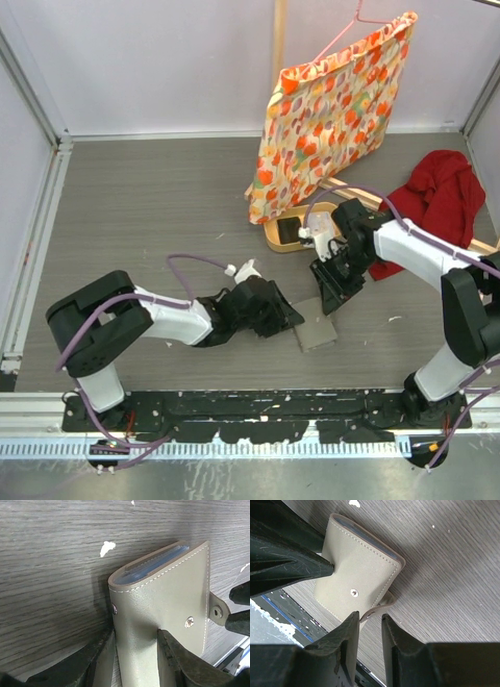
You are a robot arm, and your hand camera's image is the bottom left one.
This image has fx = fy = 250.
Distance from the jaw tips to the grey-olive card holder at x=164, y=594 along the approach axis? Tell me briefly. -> 13 millimeters forward.
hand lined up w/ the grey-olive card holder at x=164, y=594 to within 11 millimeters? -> no
